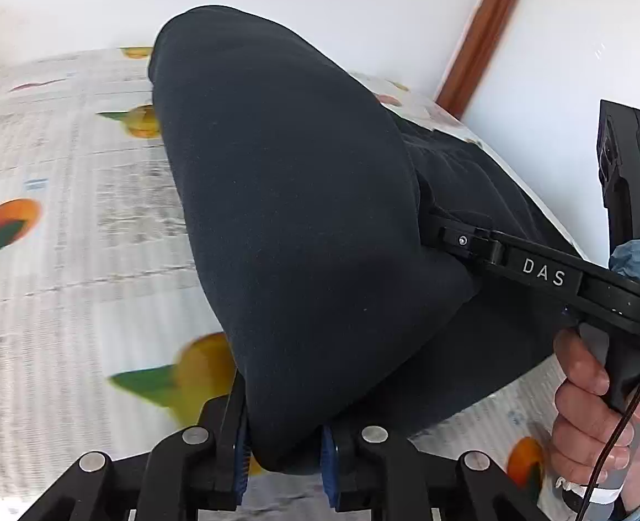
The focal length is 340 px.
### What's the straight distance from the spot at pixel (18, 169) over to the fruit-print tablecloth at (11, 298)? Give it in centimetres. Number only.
11.9

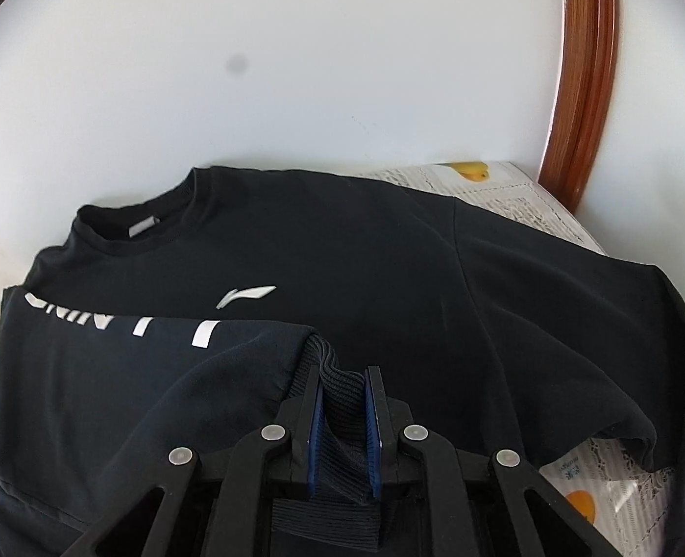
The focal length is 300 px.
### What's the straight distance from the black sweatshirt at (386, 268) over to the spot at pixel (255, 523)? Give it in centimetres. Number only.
18.4

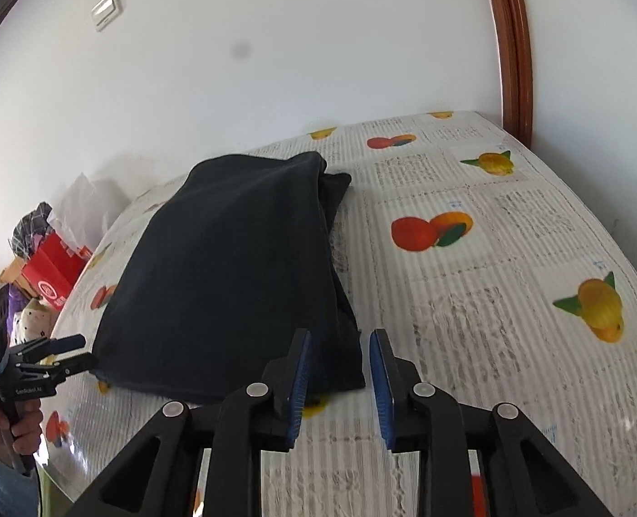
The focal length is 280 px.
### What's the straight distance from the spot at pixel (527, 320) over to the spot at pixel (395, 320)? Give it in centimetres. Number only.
10.6

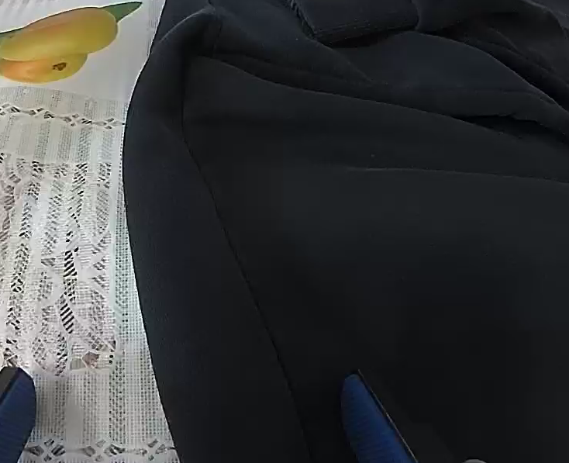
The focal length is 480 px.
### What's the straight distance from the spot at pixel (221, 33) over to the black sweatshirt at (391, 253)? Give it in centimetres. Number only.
10.9

